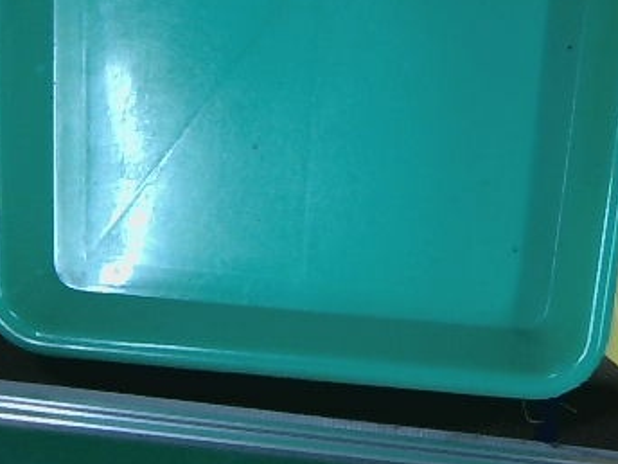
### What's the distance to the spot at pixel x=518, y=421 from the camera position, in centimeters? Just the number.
36.8

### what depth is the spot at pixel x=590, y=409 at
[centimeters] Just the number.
36.4

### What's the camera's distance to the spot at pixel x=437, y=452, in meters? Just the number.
0.310

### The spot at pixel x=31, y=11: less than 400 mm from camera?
Yes.

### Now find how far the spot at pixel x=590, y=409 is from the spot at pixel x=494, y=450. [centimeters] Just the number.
7.4

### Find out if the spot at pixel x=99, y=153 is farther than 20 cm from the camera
Yes.

